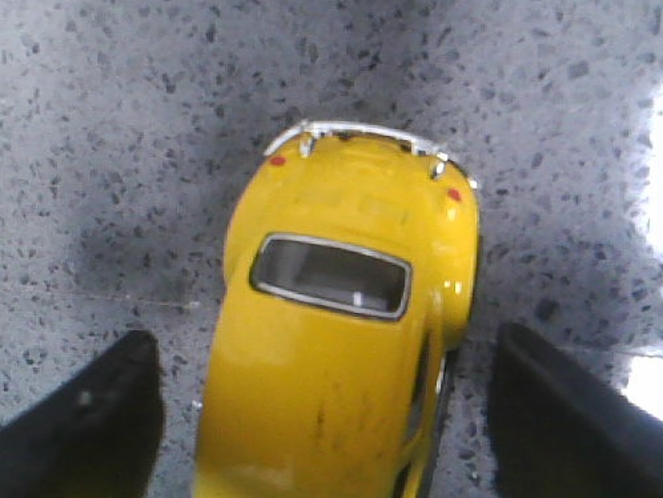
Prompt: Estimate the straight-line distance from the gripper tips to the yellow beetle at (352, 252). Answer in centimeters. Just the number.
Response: 3.1

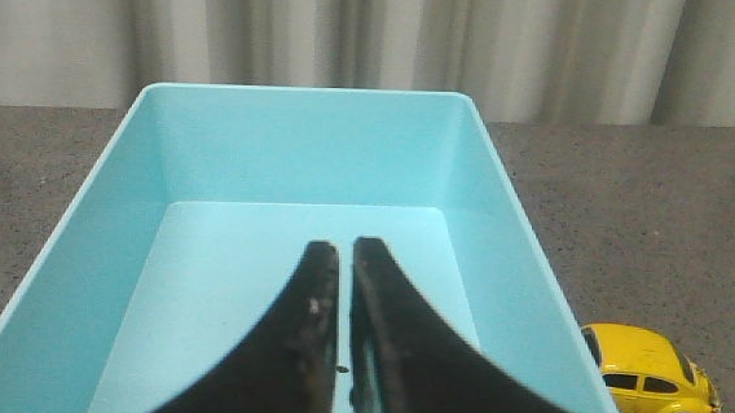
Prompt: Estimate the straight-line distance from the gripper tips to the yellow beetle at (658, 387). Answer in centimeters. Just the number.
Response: 30.8

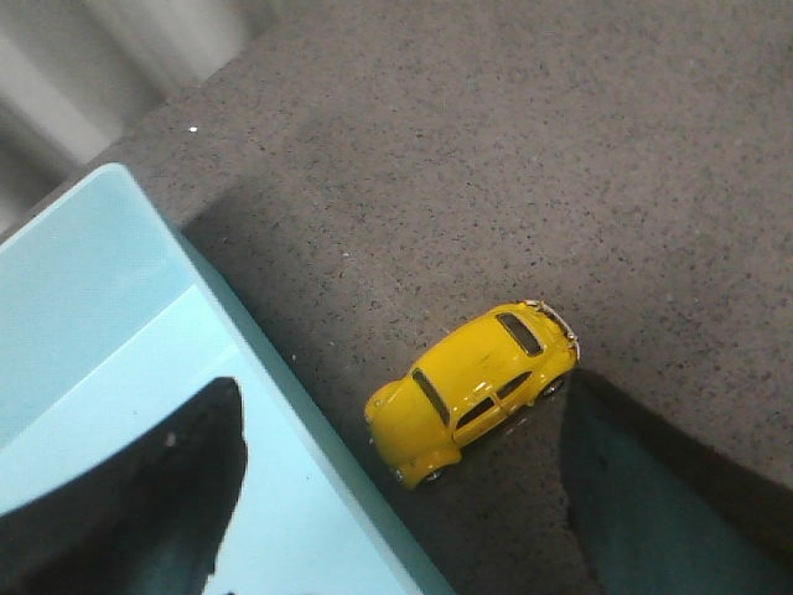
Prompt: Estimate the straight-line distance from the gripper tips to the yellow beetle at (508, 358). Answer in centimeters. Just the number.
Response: 15.9

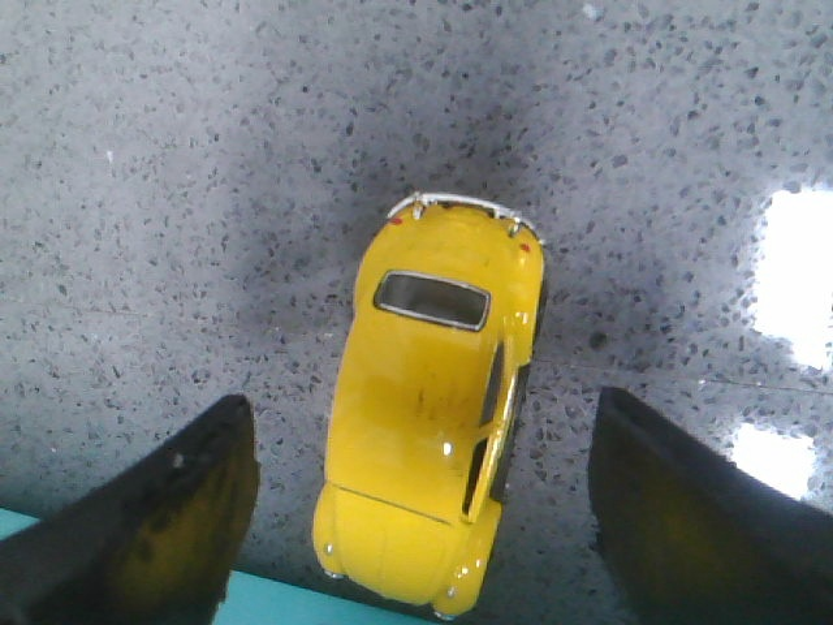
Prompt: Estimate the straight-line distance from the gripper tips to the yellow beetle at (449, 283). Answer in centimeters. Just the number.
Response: 4.4

